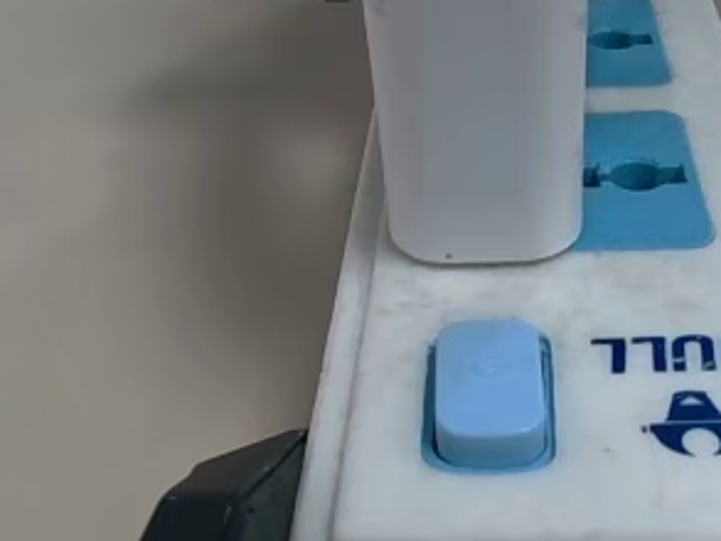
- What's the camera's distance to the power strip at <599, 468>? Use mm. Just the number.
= 91
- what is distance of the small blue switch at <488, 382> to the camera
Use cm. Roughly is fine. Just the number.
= 9
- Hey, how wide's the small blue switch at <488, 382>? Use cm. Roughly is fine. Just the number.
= 1
